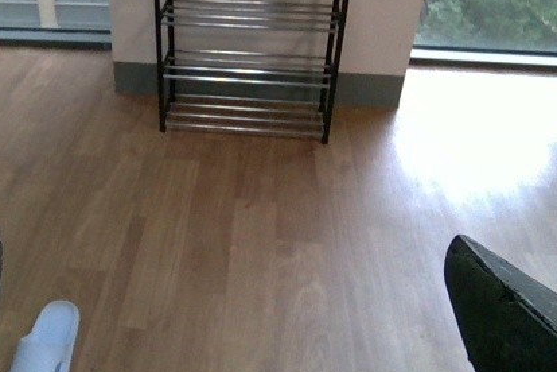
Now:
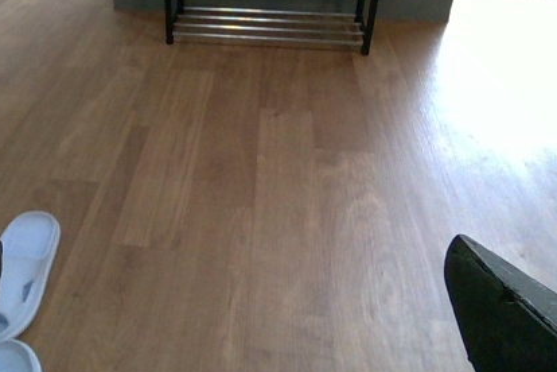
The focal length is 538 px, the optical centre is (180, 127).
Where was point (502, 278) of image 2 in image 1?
on the gripper
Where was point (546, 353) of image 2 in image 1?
on the gripper
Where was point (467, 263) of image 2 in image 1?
on the gripper
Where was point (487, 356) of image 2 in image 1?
on the gripper
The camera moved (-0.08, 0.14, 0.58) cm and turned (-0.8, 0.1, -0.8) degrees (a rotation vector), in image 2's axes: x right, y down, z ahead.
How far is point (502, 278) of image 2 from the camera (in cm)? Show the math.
Same point in image 1: it moves with the camera, so can't triangulate
Depth ≈ 8.5 cm
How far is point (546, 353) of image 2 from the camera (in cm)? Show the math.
Same point in image 1: it moves with the camera, so can't triangulate
Depth ≈ 7.5 cm
